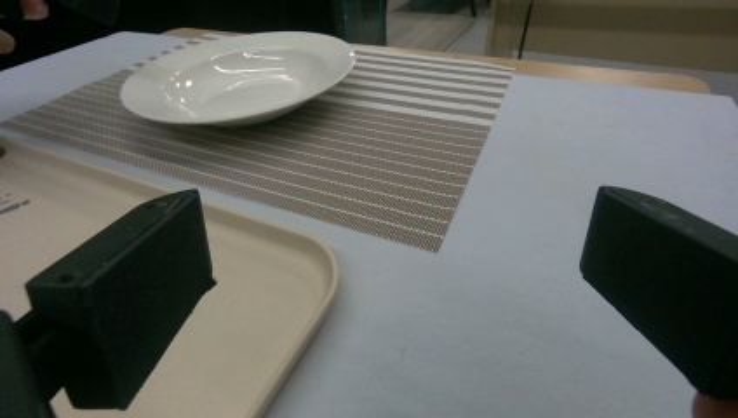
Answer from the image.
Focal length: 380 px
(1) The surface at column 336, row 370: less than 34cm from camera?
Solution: yep
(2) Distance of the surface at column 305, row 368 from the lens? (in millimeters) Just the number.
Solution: 168
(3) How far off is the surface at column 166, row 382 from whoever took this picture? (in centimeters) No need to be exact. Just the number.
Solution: 16
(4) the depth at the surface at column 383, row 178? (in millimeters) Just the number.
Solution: 270
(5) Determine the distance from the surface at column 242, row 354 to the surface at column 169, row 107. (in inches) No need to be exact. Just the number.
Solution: 10
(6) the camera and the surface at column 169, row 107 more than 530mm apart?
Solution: nope
